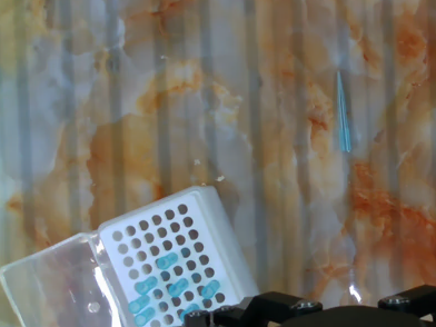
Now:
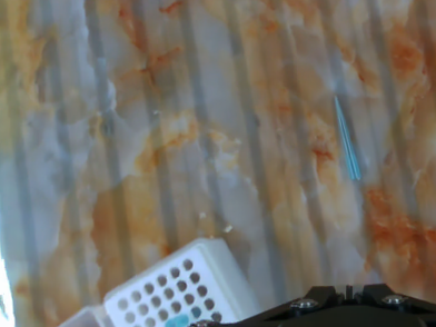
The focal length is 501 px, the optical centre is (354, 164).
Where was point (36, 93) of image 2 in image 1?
[44, 19]
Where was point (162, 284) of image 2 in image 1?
[157, 223]
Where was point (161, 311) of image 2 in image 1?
[153, 247]
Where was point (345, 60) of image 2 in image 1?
[352, 37]
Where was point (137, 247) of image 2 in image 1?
[131, 182]
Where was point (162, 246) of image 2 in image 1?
[155, 185]
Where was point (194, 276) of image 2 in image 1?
[187, 220]
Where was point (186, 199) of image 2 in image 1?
[183, 145]
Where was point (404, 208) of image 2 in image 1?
[385, 185]
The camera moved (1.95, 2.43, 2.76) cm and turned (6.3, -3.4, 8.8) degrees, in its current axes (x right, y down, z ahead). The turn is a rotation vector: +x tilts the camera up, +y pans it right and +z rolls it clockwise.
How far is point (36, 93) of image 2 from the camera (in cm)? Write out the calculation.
In image 1: (44, 19)
Lens distortion: small
Corrected for the turn = (44, 19) rotated by (-6.3, 3.4, -8.8) degrees = (76, 125)
Disparity in x = 76 - 36 = 40 px
Pixels from centre = 76 - 354 = -278 px
Depth = (focal length * move right - pixels from centre * move ahead) / disparity = (501 * 1.95 - (-278) * 2.76) / 40 = (976.95 - (-767.28)) / 40 = 1744.23 / 40 = 43.6 cm
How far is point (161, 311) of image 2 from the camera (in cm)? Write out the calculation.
In image 1: (153, 247)
Lens distortion: small
Corrected for the turn = (153, 247) rotated by (-6.3, 3.4, -8.8) degrees = (201, 330)
Disparity in x = 201 - 161 = 40 px
Pixels from centre = 201 - 354 = -153 px
Depth = (focal length * move right - pixels from centre * move ahead) / disparity = (501 * 1.95 - (-153) * 2.76) / 40 = (976.95 - (-422.28)) / 40 = 1399.23 / 40 = 35.0 cm
